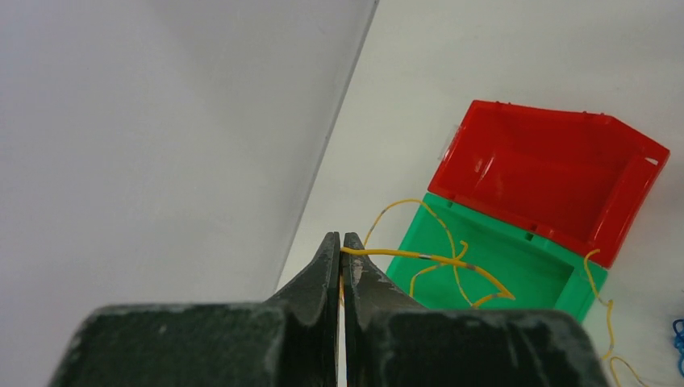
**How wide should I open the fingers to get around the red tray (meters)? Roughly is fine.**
0.12 meters

